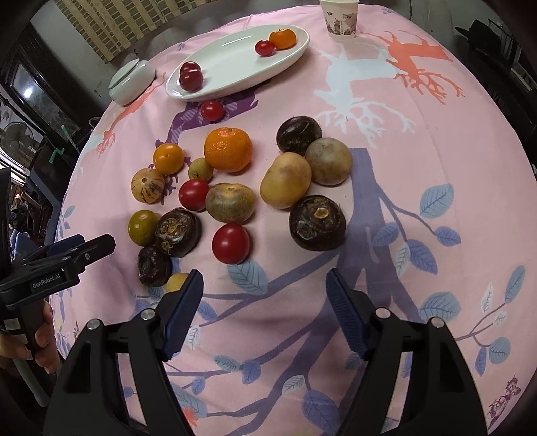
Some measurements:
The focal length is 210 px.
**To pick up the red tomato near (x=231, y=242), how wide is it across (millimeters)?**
31 mm, roughly.

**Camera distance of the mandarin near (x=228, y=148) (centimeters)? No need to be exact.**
I'd estimate 17 cm.

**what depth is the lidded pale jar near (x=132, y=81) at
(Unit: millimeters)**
338 mm.

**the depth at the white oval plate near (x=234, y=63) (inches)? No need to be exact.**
11 in.

